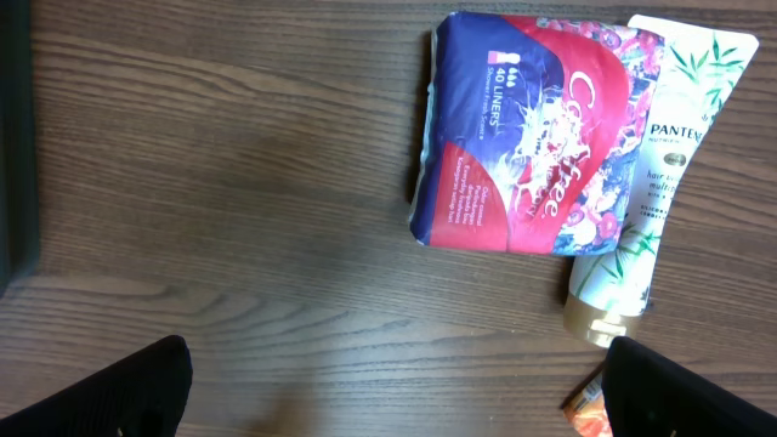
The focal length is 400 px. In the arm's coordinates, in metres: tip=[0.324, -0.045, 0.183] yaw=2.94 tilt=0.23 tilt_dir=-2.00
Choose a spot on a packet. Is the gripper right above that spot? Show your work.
Packet: at (543, 85)
Going straight down, the gripper lands at: (374, 204)
Offset right in the image ≈ 0.089 m
Offset up in the image ≈ 0.076 m
Image right, in the arm's axes = (cos(yaw), sin(yaw)) = (cos(2.94), sin(2.94)) = (-0.980, 0.200)
Image up, in the arm's axes = (-sin(yaw), cos(yaw)) = (-0.200, -0.980)
Move = offset right * image right + offset up * image up = 0.089 * (-0.980, 0.200) + 0.076 * (-0.200, -0.980) = (-0.102, -0.057) m
Goal = tip + move = (0.324, -0.045) + (-0.102, -0.057) = (0.222, -0.102) m
Distance to move = sqrt((-0.102)^2 + (-0.057)^2) = 0.117 m
Lined up (within 0.02 m)? 0.117 >= 0.02, so no
